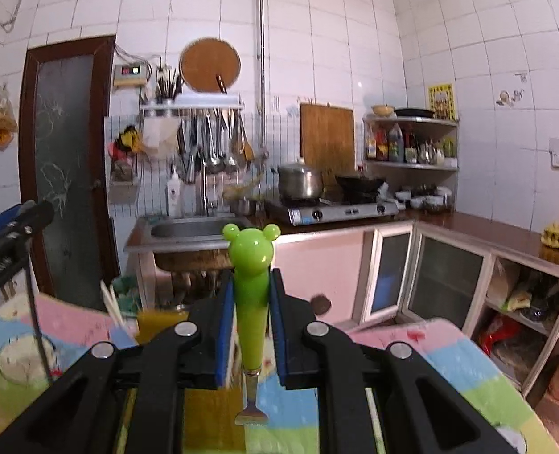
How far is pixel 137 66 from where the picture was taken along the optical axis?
47.24 inches

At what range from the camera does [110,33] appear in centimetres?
109.9

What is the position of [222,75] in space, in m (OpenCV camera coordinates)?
(-0.321, -0.890, 1.423)

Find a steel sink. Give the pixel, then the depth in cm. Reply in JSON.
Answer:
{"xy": [190, 231], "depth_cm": 120.7}

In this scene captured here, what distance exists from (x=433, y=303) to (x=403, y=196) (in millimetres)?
849

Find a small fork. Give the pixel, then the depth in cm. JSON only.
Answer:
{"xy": [250, 270], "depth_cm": 12.0}

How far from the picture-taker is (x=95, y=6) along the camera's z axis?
990 millimetres

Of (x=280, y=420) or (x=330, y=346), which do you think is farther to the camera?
(x=280, y=420)

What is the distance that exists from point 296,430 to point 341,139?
5.901ft

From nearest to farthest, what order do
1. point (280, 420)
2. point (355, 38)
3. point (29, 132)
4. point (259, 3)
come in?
point (280, 420)
point (29, 132)
point (259, 3)
point (355, 38)

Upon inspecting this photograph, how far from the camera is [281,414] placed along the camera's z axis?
317 mm

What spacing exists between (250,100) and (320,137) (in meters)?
0.525

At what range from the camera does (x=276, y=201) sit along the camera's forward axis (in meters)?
1.455

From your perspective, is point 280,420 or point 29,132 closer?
point 280,420

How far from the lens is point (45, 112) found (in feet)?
3.548

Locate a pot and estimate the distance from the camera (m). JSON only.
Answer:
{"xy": [300, 182], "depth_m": 1.360}

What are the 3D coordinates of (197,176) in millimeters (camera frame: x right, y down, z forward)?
(-463, -283, 1487)

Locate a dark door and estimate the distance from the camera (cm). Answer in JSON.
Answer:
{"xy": [63, 161], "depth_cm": 121.4}

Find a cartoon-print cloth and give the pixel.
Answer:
(462, 361)

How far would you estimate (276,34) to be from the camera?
1482mm

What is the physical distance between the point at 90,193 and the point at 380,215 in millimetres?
1691

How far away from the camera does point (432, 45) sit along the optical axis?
62.69 inches
